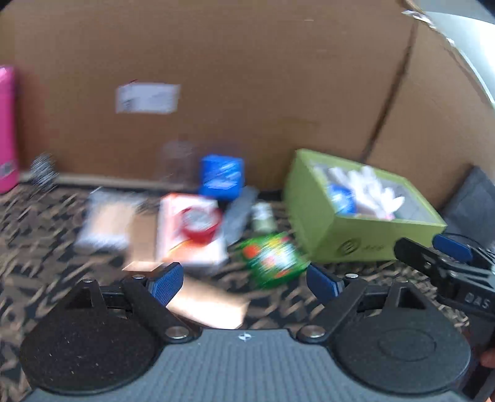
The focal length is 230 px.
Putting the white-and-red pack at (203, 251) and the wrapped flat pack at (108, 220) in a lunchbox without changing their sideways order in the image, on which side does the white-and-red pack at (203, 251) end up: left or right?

Right.

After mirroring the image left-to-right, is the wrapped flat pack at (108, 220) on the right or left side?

Right.

